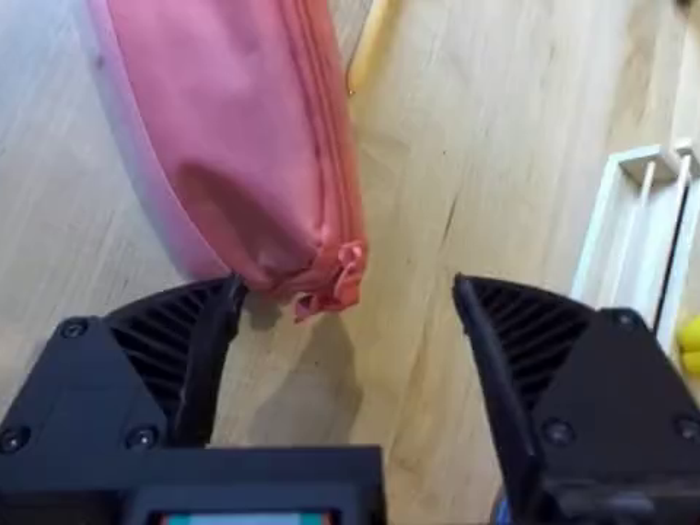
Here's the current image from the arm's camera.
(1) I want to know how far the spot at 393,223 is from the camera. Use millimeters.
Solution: 313 millimeters
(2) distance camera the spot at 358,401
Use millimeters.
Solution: 292 millimeters
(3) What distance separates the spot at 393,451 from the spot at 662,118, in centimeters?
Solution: 40.5 centimeters
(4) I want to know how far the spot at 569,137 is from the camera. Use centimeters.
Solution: 41.2 centimeters
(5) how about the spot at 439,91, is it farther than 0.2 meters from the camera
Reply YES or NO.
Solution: YES
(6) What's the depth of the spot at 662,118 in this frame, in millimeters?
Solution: 494 millimeters
